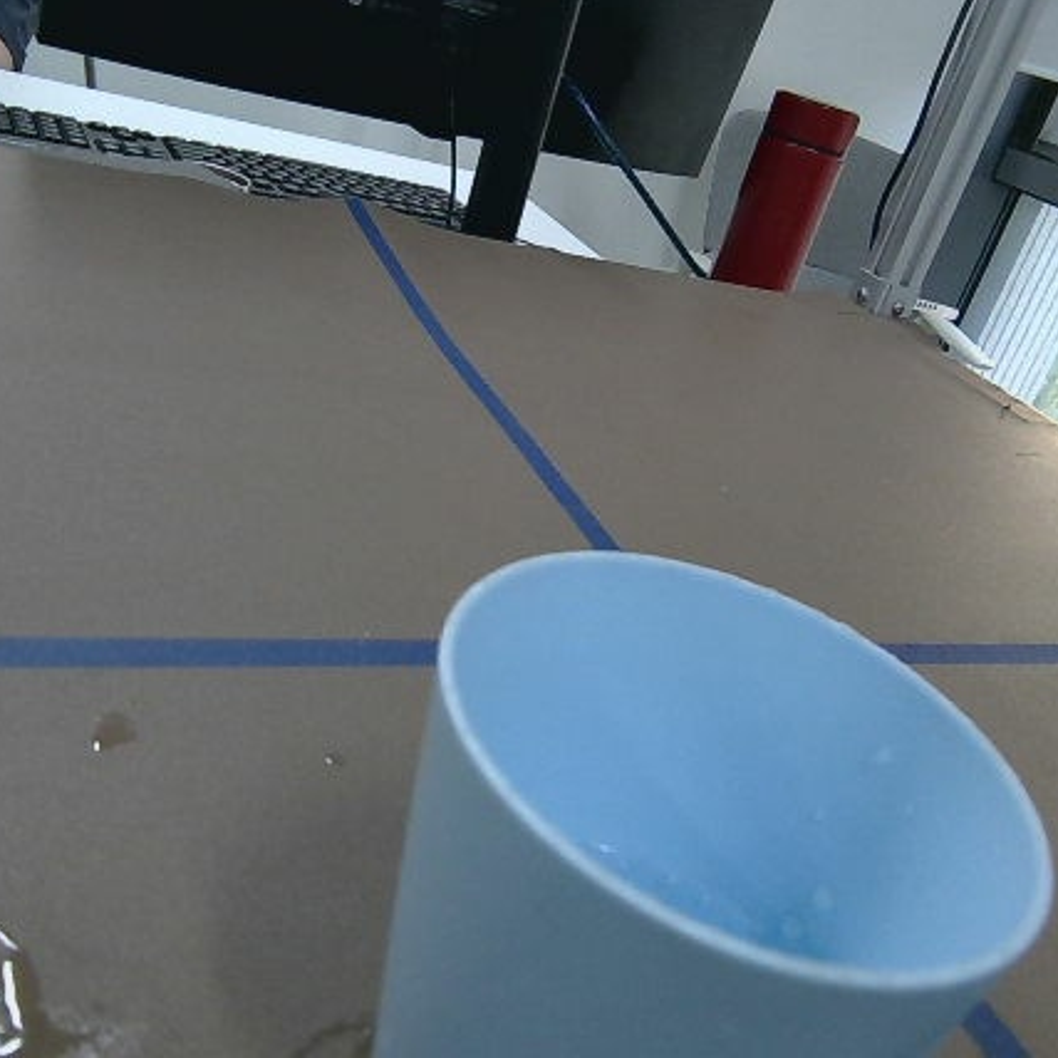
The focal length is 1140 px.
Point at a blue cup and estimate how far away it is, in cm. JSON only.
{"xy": [709, 833], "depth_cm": 18.3}
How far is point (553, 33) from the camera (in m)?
0.697
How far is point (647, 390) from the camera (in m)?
0.517
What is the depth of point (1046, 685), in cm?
37.0
